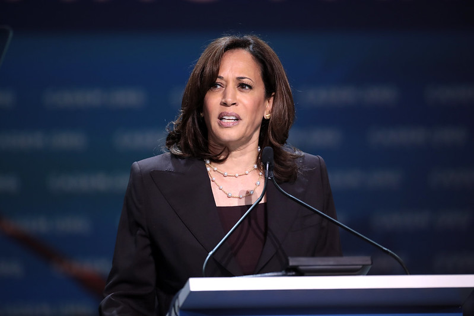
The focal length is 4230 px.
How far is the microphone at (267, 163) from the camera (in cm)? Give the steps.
Edge pixels: (207, 162), (203, 275)
Actual size across the line of sight ≈ 19.6 cm
Apparent size = sqrt((207 - 203)^2 + (275 - 162)^2) = 113 px
Depth = focal length * actual size / apparent size = 4230 * 19.6 / 113 = 733.7 cm
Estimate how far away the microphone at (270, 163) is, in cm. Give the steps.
Edge pixels: (262, 151), (406, 274)
Actual size across the line of sight ≈ 32.4 cm
Apparent size = sqrt((406 - 262)^2 + (274 - 151)^2) = 189 px
Depth = focal length * actual size / apparent size = 4230 * 32.4 / 189 = 725.1 cm
